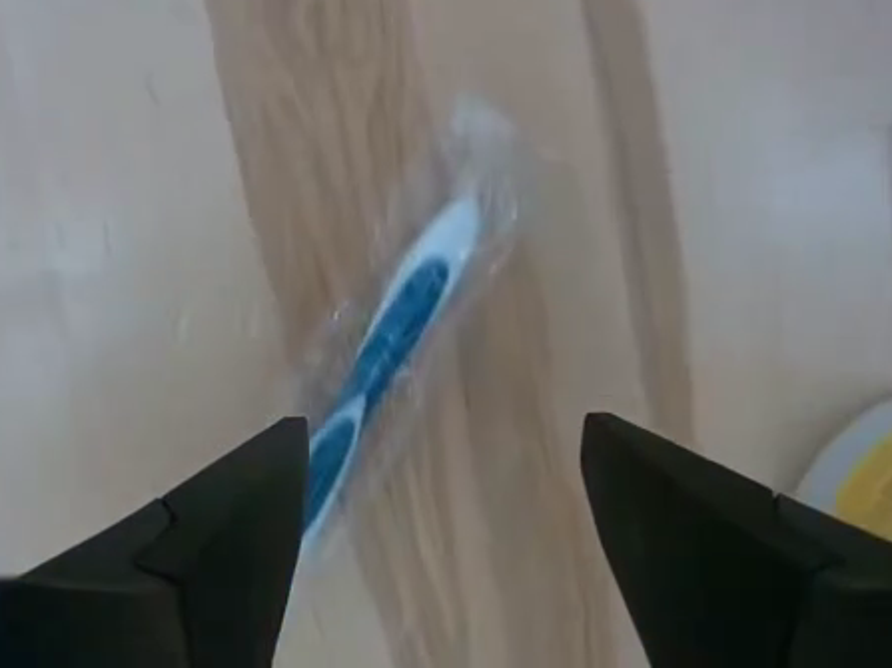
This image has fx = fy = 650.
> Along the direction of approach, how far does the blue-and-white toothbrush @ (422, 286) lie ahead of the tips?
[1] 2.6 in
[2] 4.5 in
[1] 2.6 in
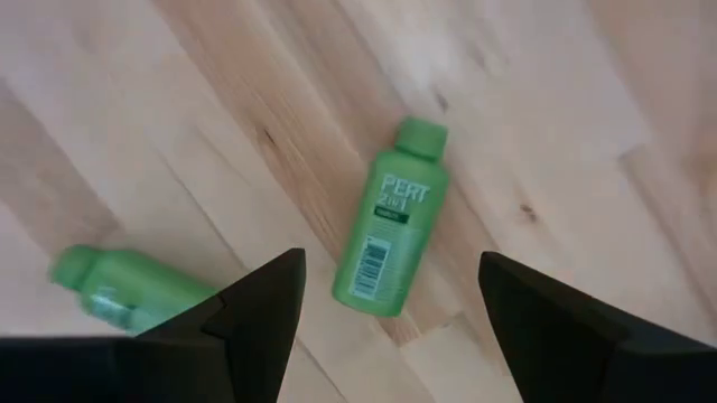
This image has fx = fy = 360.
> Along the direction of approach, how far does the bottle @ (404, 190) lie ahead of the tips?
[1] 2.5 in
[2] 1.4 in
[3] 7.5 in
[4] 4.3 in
[1] 2.5 in
